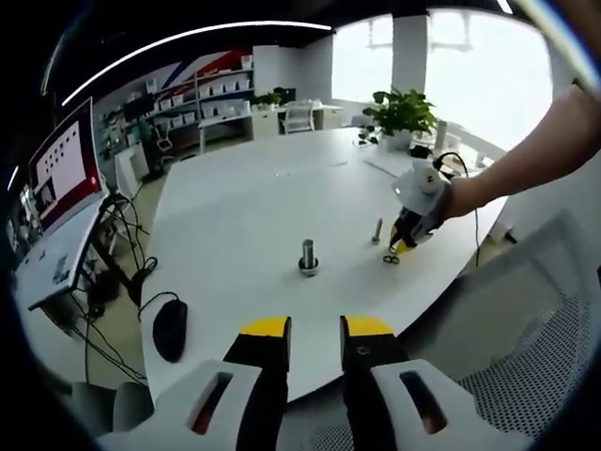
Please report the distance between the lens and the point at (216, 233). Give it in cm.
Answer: 44.1 cm
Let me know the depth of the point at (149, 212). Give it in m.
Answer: 2.000 m
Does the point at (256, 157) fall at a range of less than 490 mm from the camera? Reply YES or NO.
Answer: NO
